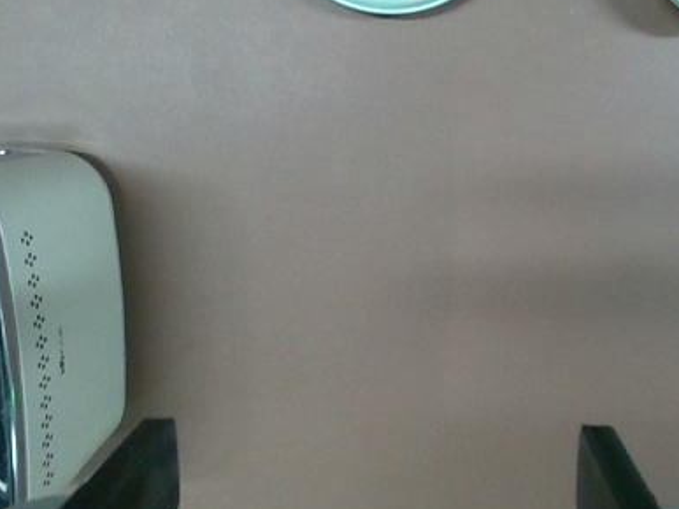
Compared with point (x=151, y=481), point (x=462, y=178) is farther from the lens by 0.40 metres.
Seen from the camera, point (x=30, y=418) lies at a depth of 0.44 metres.
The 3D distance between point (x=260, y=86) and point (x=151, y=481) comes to 0.44 metres.
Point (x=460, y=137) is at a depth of 0.54 metres.
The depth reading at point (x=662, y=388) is 0.57 metres.
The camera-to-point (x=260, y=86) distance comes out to 0.55 metres.
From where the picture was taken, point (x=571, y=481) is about 0.59 metres away.
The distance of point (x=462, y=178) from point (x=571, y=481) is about 0.29 metres.
